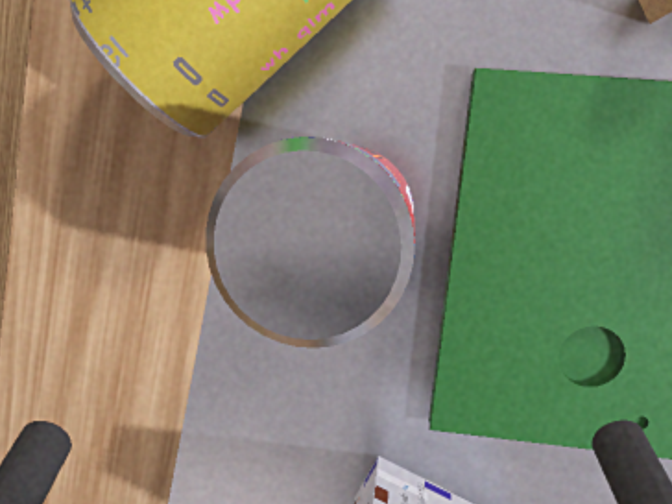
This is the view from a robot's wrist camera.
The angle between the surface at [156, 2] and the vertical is 89 degrees.
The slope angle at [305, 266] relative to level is 0 degrees.
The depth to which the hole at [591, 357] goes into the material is 0.6 cm.
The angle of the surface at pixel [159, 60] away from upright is 67 degrees.
